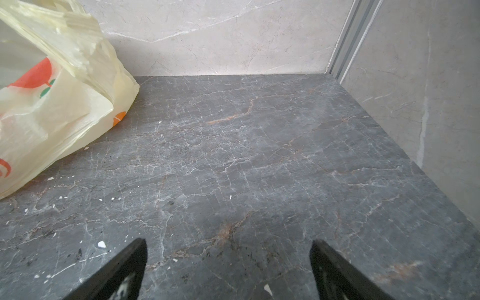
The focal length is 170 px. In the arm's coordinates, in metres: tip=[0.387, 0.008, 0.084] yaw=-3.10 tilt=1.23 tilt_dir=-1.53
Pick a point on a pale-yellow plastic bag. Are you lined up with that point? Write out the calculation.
Pale-yellow plastic bag: pixel (67, 100)
Going straight down, the gripper lands at: (226, 275)
Offset right in the image: about -0.175 m
Offset up in the image: about 0.136 m
Image right, in the arm's axes = (cos(yaw), sin(yaw)) = (cos(-3.10), sin(-3.10)) = (-0.999, -0.042)
Image up, in the arm's axes = (-sin(yaw), cos(yaw)) = (0.042, -0.999)
Move = offset right * image right + offset up * image up = -0.175 * (-0.999, -0.042) + 0.136 * (0.042, -0.999) = (0.181, -0.129) m
New position = tip + move = (0.387, 0.008) + (0.181, -0.129) = (0.568, -0.121) m
Distance to move = sqrt(0.181^2 + (-0.129)^2) = 0.222 m
Lined up (within 0.02 m)? 0.222 >= 0.02, so no
